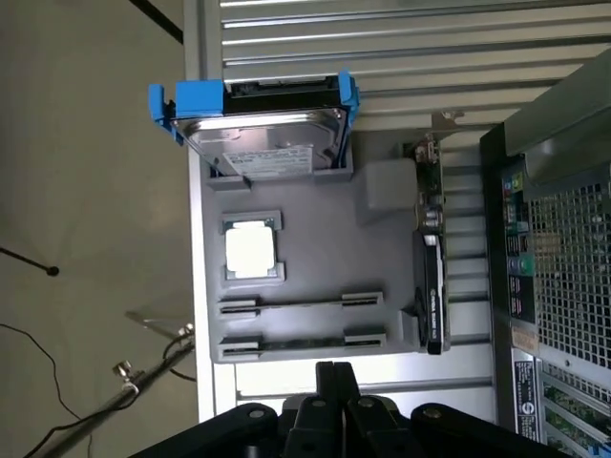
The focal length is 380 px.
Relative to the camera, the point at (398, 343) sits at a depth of 0.341m.
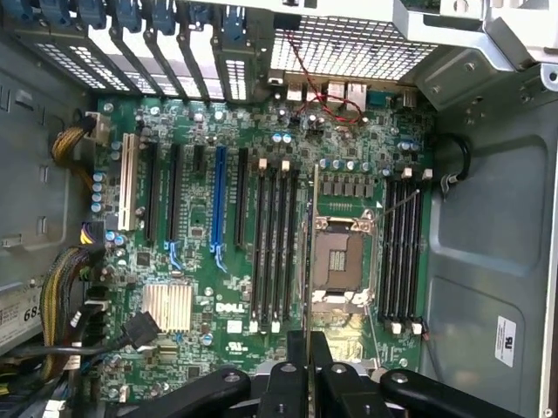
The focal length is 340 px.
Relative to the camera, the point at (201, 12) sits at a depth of 0.196m.
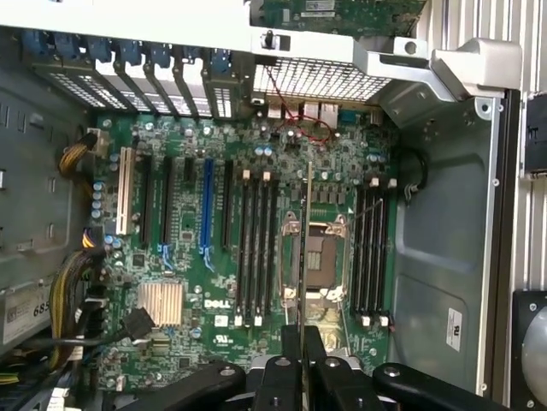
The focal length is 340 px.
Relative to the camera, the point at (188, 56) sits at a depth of 0.233m.
